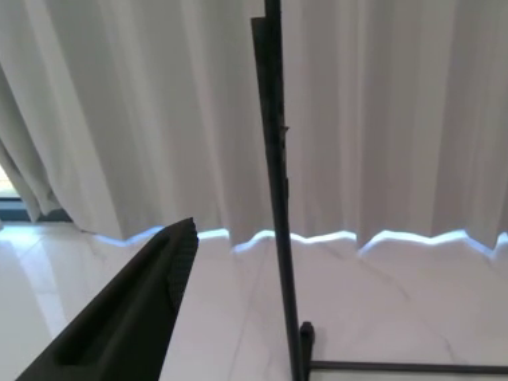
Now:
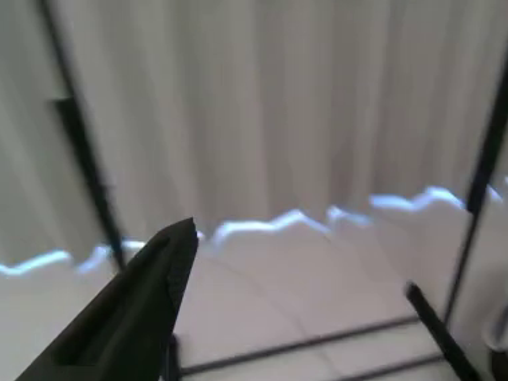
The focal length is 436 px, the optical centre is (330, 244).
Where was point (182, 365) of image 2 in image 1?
[313, 358]
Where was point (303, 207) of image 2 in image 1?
[468, 225]
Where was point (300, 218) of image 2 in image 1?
[463, 237]
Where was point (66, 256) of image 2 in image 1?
[227, 236]
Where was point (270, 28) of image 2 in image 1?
[469, 22]
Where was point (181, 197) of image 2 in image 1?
[343, 194]
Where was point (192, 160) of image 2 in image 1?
[362, 155]
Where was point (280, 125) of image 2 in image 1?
[460, 130]
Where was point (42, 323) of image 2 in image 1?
[195, 289]
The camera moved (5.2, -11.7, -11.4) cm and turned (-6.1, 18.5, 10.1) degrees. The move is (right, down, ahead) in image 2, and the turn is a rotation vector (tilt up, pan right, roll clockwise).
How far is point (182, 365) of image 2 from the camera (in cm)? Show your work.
Match in image 1: (313, 358)
Lens distortion: small
Corrected for the turn = (313, 358) rotated by (6.1, -18.5, -10.1) degrees = (185, 329)
Parallax in y = 329 - 365 = -36 px
Pixels from centre = 329 - 244 = 85 px
Depth = (focal length * move down - pixels from centre * move ahead) / parallax = (436 * (-11.7) - 85 * (-11.4)) / (-36) = (-5101.2 - (-969)) / (-36) = -4132.2 / (-36) = 114.8 cm
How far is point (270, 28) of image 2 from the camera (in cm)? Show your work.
Match in image 1: (469, 22)
Lens distortion: small
Corrected for the turn = (469, 22) rotated by (6.1, -18.5, -10.1) degrees = (283, -40)
Parallax in y = -40 - 28 = -68 px
Pixels from centre = -40 - 244 = -284 px
Depth = (focal length * move down - pixels from centre * move ahead) / parallax = (436 * (-11.7) - (-284) * (-11.4)) / (-68) = (-5101.2 - 3237.6) / (-68) = -8338.8 / (-68) = 122.6 cm
